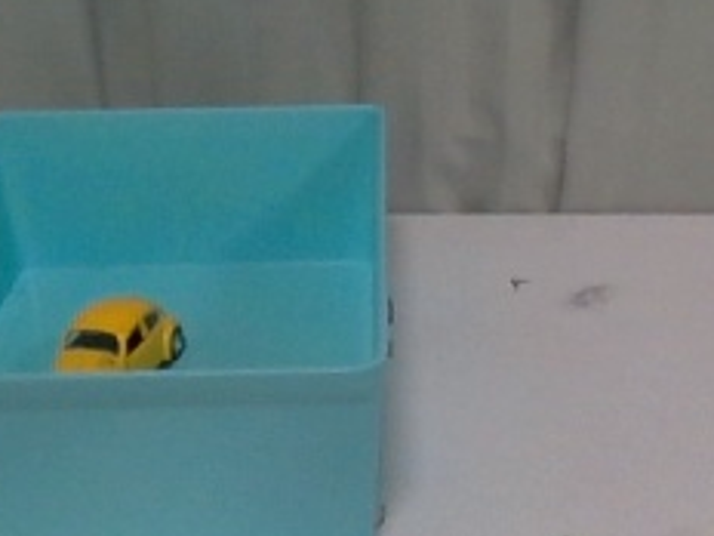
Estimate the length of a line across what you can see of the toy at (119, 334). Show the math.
Physical size ≈ 5.7 cm
Endpoints: (66, 334), (183, 334)
Apparent size = 183 − 66 = 117 px
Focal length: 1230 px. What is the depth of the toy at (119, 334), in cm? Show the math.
Distance from the camera = focal length × physical size / apparent size = 1230 × 5.7 / 117 = 59.9 cm
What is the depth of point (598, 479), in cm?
55.7
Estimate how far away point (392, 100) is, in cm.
72.4
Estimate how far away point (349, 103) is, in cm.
73.2
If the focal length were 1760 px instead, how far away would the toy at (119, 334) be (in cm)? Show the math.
Distance from the camera = focal length × physical size / apparent size = 1760 × 5.7 / 117 = 85.7 cm
